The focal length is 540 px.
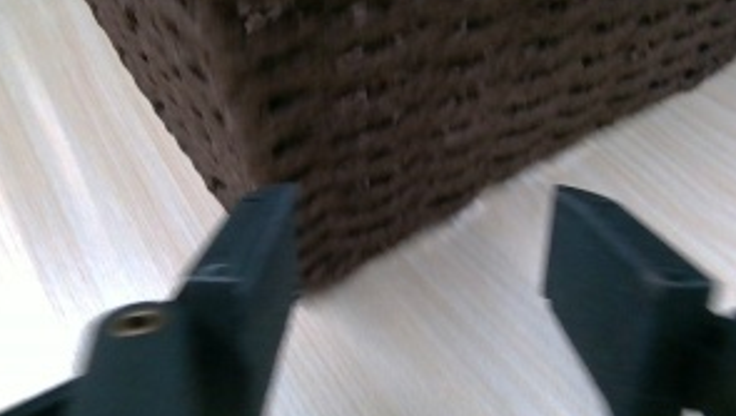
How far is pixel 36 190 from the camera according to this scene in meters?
0.21

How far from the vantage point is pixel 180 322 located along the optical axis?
0.211ft

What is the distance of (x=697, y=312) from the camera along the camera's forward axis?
70mm

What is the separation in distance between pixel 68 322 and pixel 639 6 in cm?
21.0

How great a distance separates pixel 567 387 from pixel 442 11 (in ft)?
0.38

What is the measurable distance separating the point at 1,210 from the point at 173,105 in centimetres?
8.3

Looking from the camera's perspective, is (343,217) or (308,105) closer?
(308,105)

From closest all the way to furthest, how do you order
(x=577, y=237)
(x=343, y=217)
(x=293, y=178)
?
(x=577, y=237)
(x=293, y=178)
(x=343, y=217)

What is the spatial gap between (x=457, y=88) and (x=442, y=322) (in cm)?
7.7

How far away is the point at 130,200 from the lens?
0.676 feet

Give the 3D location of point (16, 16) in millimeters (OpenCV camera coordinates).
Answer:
(-178, -97, 269)

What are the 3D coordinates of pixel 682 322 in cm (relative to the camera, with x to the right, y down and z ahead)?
(4.0, 1.5, 7.0)

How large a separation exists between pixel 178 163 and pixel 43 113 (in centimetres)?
7.0

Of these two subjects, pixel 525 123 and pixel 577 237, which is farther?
pixel 525 123

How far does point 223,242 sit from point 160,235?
134mm

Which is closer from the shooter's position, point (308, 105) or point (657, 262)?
point (657, 262)

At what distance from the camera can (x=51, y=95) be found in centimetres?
23.7

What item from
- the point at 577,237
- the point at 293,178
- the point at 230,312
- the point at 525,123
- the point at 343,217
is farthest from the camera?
the point at 525,123

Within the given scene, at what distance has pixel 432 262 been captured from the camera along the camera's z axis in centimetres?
19.0

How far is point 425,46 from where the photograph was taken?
126 mm

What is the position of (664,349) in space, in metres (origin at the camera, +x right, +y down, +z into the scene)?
(0.039, 0.019, 0.072)

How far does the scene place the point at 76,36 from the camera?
25.9cm

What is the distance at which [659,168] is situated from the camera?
21.0 centimetres
